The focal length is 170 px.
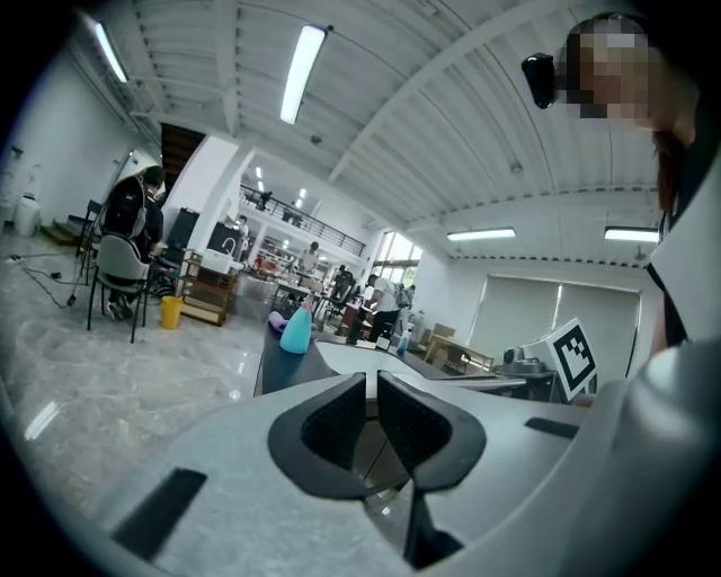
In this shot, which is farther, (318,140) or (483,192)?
(483,192)

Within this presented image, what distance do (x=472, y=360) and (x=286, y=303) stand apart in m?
3.779

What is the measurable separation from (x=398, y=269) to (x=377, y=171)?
9.354ft

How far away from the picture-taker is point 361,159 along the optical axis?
2.171 m

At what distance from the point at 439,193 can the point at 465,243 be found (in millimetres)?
1669

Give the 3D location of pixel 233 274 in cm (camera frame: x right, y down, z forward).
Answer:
(-174.4, -18.8, 192.5)

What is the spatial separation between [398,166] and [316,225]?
3.201 m

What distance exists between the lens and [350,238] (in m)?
5.173

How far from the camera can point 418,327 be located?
4688 millimetres

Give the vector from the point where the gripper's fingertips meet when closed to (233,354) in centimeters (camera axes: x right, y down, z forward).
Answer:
(-132.5, 60.5, 128.3)

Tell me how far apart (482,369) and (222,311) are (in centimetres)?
446.8

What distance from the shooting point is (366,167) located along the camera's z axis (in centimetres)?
231.8

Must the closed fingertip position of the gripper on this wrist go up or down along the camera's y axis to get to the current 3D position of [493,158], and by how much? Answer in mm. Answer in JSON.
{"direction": "up", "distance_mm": 1484}

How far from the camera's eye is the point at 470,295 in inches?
150.17

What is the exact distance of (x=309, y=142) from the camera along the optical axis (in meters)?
2.041

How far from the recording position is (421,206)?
112.33 inches

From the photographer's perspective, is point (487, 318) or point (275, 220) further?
point (275, 220)

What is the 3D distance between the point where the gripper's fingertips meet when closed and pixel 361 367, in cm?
50.0

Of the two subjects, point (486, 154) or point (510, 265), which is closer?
point (486, 154)

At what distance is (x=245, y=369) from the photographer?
50.45 inches

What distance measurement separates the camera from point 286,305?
283.8 centimetres

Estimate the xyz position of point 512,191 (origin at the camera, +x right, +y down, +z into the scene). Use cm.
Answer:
(187.0, -125.2, 160.3)

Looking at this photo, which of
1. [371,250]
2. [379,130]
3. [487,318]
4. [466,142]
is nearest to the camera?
[466,142]

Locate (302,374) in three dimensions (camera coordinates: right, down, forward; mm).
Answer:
(-148, 201, 360)

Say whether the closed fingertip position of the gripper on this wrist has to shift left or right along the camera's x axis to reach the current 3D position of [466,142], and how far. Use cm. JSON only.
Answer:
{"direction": "right", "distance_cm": 106.1}

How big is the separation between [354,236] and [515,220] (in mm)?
4167

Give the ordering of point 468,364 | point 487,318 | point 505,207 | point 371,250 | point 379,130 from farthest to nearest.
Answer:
point 371,250 → point 487,318 → point 468,364 → point 505,207 → point 379,130
